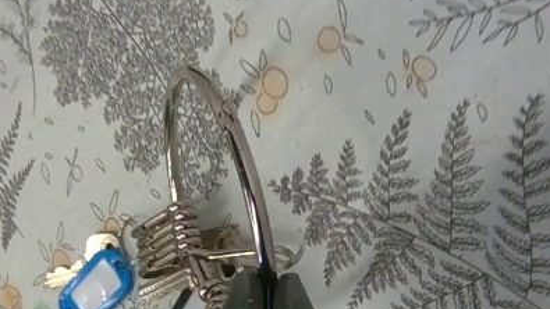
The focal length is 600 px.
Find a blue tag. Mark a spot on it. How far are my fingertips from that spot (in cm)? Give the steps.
Where the fingertips would meet: at (269, 285), depth ≈ 14.9 cm
Blue tag: at (100, 284), depth ≈ 24.1 cm
Ahead = object depth − fingertip depth = 24.1 − 14.9 = 9.2 cm
Right of the fingertips ≈ -6.8 cm
Down from the fingertips ≈ 1.1 cm
Total distance = √(ahead² + right² + down²) = √(9.2² + (-6.8)² + 1.1²) = 11.5 cm
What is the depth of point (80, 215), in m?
0.262
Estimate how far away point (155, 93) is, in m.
0.237
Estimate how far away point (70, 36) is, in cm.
26.0
